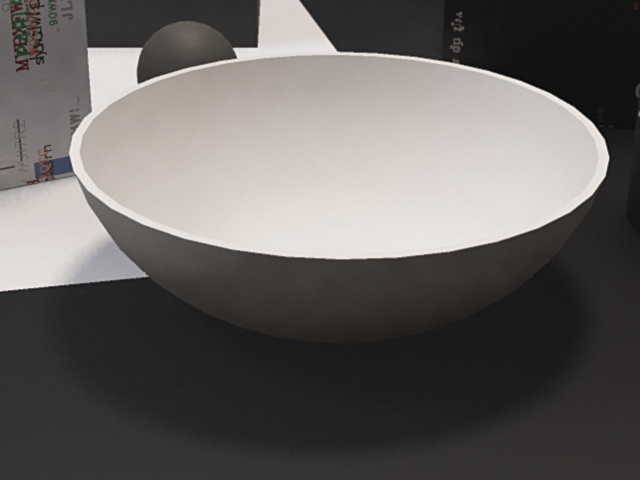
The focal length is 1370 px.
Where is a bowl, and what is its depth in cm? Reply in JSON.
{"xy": [338, 189], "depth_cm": 49.1}
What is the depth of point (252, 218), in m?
0.478
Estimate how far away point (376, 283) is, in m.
0.359
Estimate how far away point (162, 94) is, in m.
0.473
